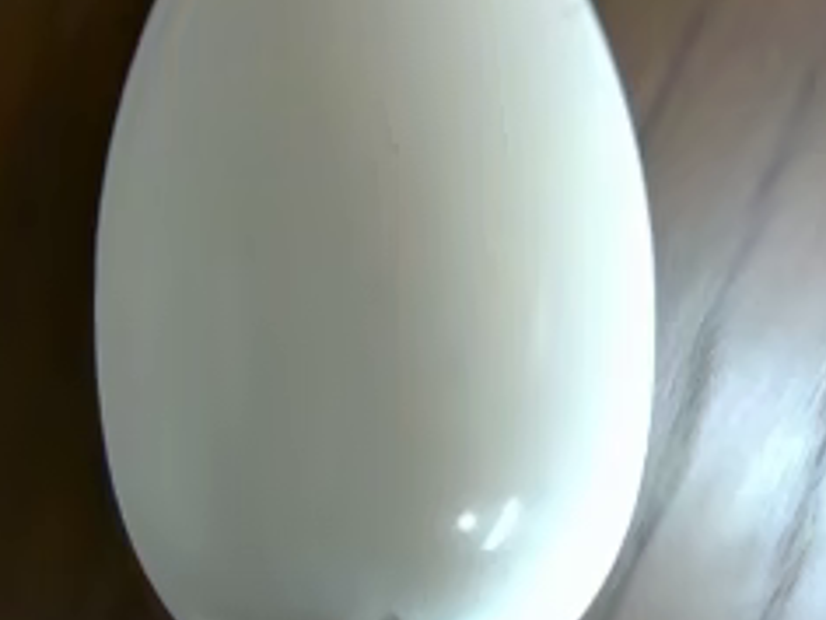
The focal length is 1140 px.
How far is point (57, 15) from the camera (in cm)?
6.9
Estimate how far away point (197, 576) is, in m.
0.08
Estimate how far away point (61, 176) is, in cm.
7.4
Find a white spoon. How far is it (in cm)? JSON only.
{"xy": [379, 267], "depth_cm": 7.1}
